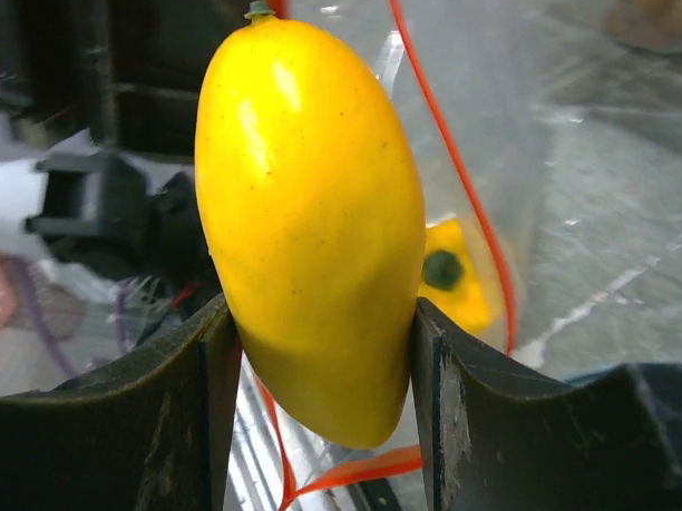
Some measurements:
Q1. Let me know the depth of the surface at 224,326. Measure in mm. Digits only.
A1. 114

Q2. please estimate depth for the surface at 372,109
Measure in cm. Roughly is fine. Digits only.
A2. 10

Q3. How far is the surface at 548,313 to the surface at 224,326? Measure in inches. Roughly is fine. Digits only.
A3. 9

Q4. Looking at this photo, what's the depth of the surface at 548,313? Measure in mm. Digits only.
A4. 284

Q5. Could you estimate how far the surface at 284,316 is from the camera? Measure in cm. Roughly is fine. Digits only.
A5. 11

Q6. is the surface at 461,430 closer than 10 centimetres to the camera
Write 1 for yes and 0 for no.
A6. 1

